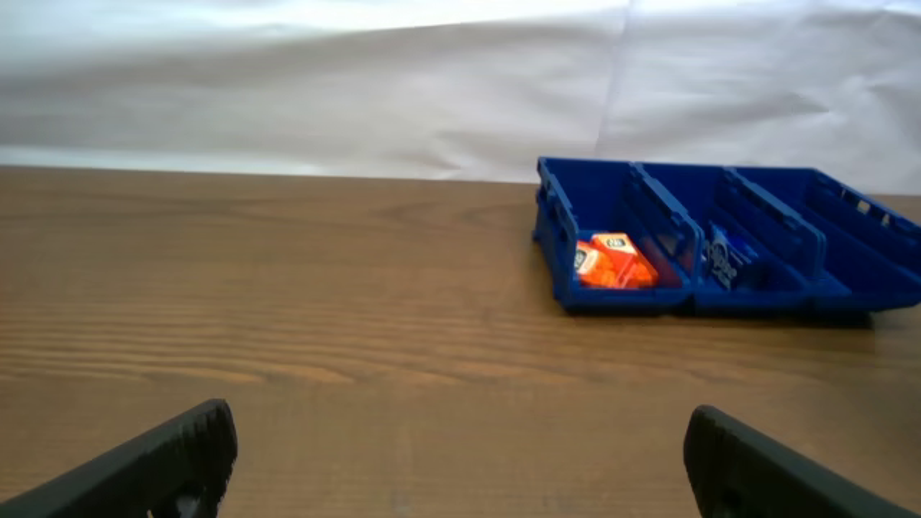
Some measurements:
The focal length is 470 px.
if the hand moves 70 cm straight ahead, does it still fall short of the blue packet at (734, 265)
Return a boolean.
False
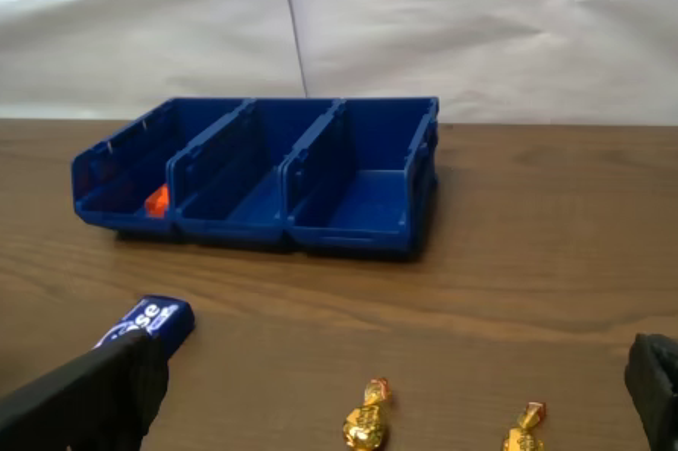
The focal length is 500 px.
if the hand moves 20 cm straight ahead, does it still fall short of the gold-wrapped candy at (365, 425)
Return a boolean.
False
